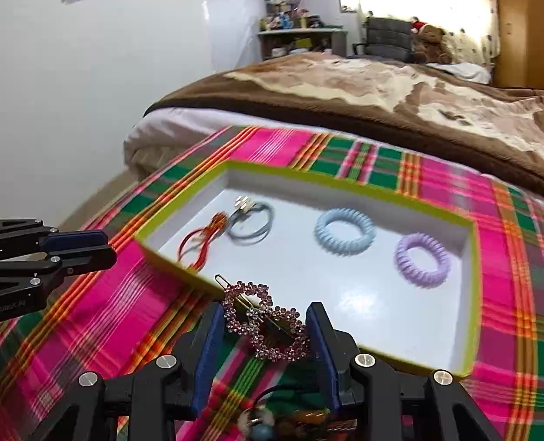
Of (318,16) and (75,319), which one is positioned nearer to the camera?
(75,319)

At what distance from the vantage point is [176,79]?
1.53 metres

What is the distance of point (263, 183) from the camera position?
305 mm

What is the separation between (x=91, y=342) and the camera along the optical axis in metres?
0.17

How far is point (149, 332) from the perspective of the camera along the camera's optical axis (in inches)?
7.18

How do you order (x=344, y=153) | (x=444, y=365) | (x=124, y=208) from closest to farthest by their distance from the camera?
(x=444, y=365), (x=124, y=208), (x=344, y=153)

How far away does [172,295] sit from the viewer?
0.21 meters

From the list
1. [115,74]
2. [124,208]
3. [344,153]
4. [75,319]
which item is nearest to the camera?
[75,319]

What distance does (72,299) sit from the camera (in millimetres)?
210

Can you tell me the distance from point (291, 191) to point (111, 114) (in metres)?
1.42

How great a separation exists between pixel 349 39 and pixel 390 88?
175.2 cm

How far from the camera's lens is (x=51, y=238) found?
0.15 m

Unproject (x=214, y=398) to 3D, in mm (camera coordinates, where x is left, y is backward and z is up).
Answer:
(37, -143, -116)

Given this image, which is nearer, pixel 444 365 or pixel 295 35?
pixel 444 365

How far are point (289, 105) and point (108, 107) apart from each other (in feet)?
3.85

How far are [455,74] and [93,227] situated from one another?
239.4 cm

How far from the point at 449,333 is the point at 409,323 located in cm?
3.6

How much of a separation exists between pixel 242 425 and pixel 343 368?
0.348 ft

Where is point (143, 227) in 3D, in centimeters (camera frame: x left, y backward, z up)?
(11.9, -23.0, -0.5)

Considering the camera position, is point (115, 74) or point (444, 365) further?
point (115, 74)

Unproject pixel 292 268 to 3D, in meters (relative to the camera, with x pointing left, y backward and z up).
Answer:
(-0.017, -0.219, -0.039)

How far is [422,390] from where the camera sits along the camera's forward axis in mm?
61

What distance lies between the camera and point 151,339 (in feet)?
0.59
